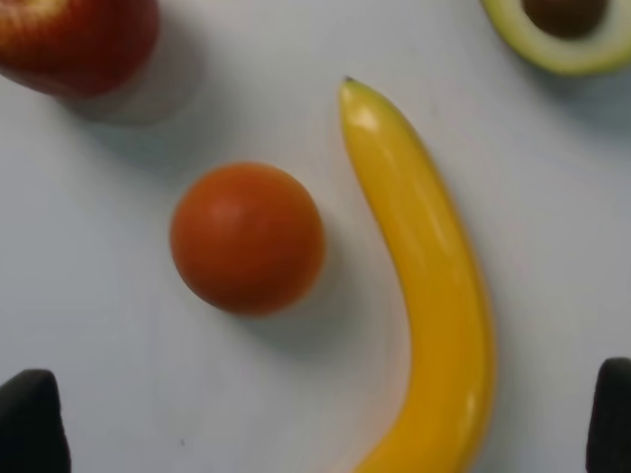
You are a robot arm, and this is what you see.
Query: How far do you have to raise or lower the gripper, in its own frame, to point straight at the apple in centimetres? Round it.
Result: 4 up
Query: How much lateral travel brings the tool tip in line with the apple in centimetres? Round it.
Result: 10 to the left
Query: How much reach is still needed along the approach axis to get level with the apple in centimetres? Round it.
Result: 17
